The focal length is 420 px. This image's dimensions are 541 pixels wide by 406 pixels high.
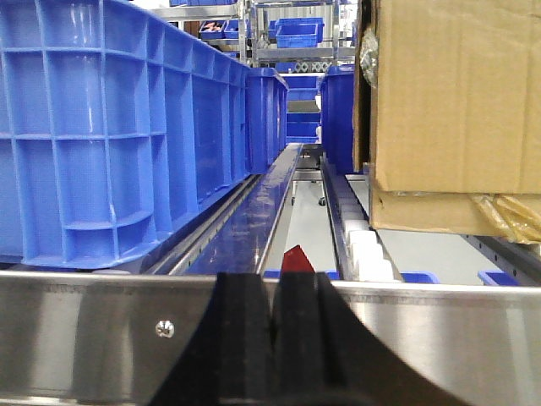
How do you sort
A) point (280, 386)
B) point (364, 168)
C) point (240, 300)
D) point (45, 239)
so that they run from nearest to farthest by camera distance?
point (280, 386) < point (240, 300) < point (45, 239) < point (364, 168)

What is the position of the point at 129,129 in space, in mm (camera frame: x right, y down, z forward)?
(-90, -39, 268)

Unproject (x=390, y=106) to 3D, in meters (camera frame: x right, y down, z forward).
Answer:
(0.093, -0.065, 0.325)

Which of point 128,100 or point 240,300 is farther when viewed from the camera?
point 128,100

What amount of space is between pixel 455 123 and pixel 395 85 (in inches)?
2.08

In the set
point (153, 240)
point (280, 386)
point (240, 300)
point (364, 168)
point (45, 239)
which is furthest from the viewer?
point (364, 168)

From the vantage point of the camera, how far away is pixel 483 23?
304 mm

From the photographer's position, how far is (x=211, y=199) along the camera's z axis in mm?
434

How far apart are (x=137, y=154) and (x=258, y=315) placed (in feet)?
0.70

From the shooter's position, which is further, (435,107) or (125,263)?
(435,107)

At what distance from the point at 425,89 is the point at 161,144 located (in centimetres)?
20.1

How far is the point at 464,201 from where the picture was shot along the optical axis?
330 mm

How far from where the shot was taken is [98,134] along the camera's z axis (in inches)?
9.72

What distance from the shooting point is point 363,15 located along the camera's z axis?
34.4 cm

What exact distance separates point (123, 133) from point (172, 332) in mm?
130

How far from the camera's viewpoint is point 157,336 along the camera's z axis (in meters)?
0.20

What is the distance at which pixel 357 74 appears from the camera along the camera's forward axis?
1.136 feet

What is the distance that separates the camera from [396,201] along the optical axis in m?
0.34

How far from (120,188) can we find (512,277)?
0.32m

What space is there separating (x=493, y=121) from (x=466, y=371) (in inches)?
7.76

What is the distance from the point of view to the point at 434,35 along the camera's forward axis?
31.1 cm

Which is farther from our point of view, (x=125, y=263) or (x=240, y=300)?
(x=125, y=263)

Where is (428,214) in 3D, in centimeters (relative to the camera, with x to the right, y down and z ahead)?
(12.8, 2.0, 34.1)
